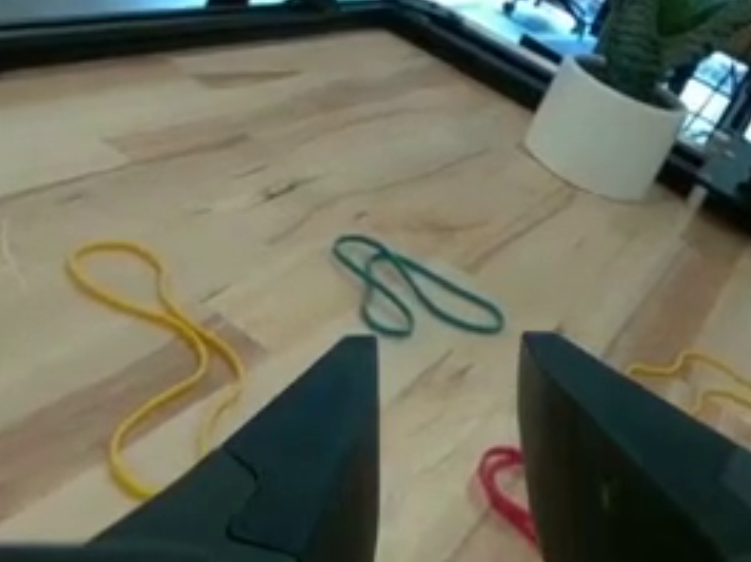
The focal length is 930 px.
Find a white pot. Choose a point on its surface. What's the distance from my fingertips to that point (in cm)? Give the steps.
Where the fingertips would meet: pixel (460, 377), depth: about 11.0 cm
White pot: pixel (601, 135), depth: about 64.5 cm
Ahead = object depth - fingertip depth = 64.5 - 11.0 = 53.5 cm
Right of the fingertips: about 14.8 cm
Down from the fingertips: about -7.5 cm
Total distance = sqrt(ahead^2 + right^2 + down^2) = sqrt(53.5^2 + 14.8^2 + (-7.5)^2) = 56.0 cm
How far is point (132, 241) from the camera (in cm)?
39.3
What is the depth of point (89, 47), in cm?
53.0
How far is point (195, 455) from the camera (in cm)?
30.0
